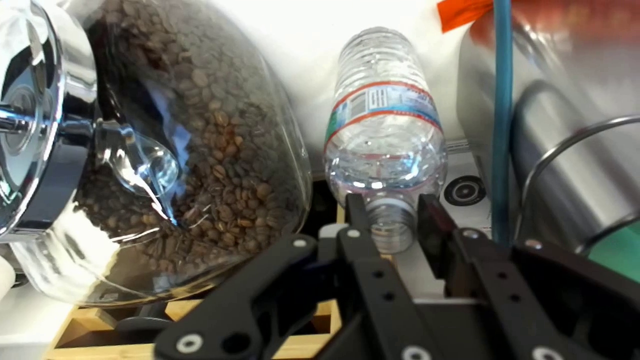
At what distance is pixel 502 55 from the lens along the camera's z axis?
19.6 centimetres

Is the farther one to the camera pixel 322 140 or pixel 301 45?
pixel 322 140

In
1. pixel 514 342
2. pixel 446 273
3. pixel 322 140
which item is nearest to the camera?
pixel 514 342

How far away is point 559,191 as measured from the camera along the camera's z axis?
0.500 feet

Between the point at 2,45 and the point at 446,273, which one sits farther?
the point at 2,45

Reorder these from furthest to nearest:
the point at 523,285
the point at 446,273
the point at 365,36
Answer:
the point at 365,36
the point at 446,273
the point at 523,285

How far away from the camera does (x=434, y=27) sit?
0.953ft

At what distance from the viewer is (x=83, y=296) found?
22.4 centimetres

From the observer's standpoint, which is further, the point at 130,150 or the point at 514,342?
the point at 130,150

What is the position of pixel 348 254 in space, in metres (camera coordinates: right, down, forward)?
(0.008, 0.022, 0.112)

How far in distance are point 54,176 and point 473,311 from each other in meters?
0.176

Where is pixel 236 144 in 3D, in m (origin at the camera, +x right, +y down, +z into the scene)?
(-0.056, -0.024, 0.236)

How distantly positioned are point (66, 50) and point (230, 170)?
4.18 inches

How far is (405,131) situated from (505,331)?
0.397 ft

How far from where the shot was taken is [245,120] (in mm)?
238

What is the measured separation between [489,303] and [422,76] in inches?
7.13

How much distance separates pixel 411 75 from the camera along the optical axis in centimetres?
22.6

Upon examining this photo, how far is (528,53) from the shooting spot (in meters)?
0.224

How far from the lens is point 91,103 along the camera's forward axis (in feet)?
0.553

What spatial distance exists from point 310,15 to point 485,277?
10.04 inches

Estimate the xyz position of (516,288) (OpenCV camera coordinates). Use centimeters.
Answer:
(4.8, 2.7, 9.2)

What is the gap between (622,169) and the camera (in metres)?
0.136

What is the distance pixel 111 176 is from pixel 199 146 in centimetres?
5.3
